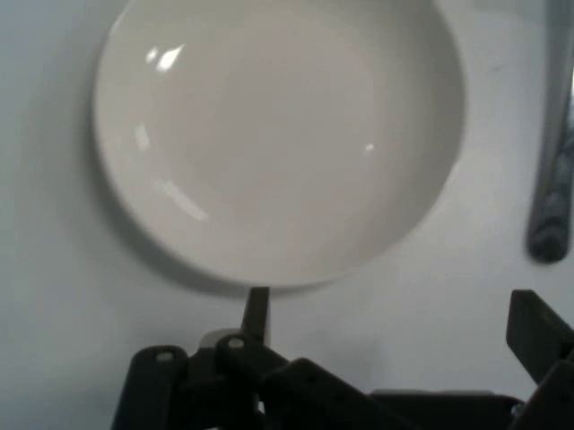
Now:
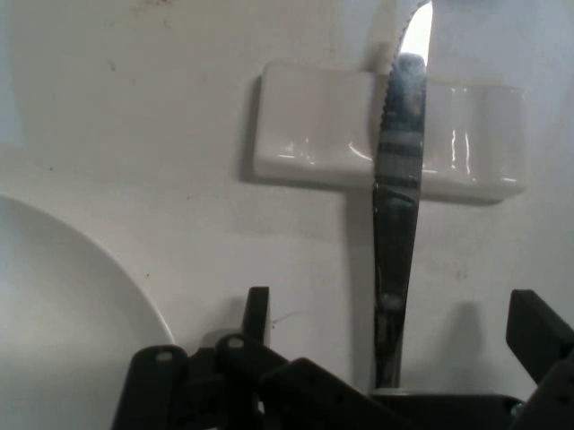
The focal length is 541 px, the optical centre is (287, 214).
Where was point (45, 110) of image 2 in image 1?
out of view
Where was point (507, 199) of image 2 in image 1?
out of view
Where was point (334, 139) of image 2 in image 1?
out of view
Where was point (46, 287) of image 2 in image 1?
[347, 20]
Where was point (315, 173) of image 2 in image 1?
out of view
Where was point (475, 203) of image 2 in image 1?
out of view
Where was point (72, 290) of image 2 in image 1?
[365, 22]
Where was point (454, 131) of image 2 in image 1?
out of view
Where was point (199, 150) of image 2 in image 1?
out of view
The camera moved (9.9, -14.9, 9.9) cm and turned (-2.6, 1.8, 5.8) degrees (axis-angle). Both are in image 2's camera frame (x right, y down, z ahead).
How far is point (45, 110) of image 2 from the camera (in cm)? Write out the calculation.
Match in image 1: out of view, so can't triangulate
Estimated depth: about 21.5 cm
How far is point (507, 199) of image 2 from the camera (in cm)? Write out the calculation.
Match in image 1: out of view, so can't triangulate
Estimated depth: about 22.6 cm
